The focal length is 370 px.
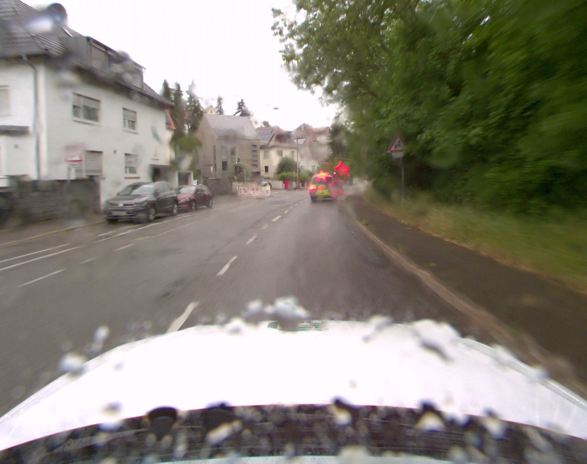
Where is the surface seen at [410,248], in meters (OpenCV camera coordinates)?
(2.40, 0.30, 7.60)

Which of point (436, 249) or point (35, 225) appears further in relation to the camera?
point (35, 225)

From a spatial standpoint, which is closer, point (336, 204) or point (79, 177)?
point (79, 177)

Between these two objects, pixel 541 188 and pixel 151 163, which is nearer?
pixel 541 188

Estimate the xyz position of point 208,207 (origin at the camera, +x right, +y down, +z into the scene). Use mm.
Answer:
(-5168, -1497, 22223)

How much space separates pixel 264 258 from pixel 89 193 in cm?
1350

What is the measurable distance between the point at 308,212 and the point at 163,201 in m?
6.80

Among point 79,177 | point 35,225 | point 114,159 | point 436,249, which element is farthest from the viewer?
point 114,159

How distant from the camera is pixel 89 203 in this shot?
17214 millimetres

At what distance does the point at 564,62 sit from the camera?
5.16 metres

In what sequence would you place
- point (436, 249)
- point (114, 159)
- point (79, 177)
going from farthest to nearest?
point (114, 159) → point (79, 177) → point (436, 249)

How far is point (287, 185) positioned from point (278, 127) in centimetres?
2212

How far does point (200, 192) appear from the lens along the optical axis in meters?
20.7

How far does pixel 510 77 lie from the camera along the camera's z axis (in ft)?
20.9

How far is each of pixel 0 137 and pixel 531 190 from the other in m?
20.5

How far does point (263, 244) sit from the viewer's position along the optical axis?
9.18 meters

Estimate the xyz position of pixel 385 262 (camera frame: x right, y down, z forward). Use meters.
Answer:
(1.71, 0.55, 6.96)

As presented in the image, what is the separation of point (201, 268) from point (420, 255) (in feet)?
13.1

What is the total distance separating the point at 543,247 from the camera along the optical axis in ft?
19.0

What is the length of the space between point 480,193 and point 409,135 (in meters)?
5.87

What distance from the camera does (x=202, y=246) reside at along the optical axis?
8.89 meters

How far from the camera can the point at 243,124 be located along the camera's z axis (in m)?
62.8

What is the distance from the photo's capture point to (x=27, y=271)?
22.7 feet
